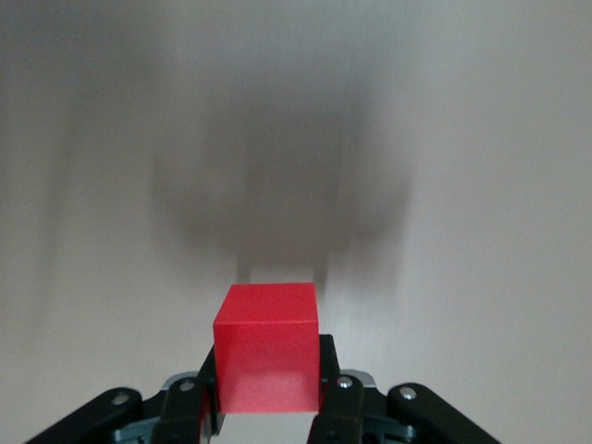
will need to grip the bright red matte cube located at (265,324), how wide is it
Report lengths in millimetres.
Looks like 37 millimetres.
